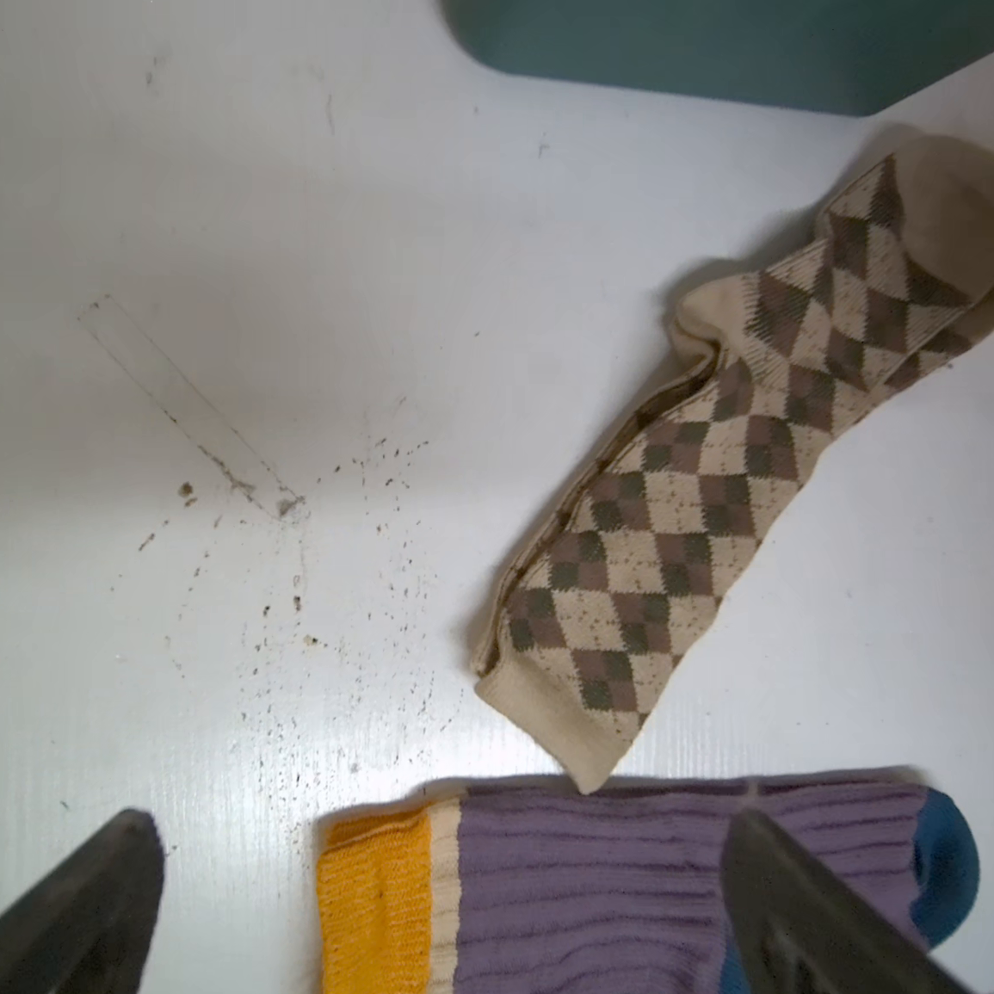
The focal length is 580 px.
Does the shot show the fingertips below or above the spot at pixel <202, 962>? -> Above.
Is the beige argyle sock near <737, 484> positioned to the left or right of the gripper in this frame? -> Right.
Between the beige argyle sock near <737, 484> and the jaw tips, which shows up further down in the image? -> The jaw tips.
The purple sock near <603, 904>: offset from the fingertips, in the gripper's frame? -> 6.7 cm to the right; 14.9 cm down; 8.1 cm forward.
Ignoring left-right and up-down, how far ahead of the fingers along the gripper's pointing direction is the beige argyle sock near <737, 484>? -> Around 15.9 cm.
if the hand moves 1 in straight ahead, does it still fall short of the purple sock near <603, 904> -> Yes.
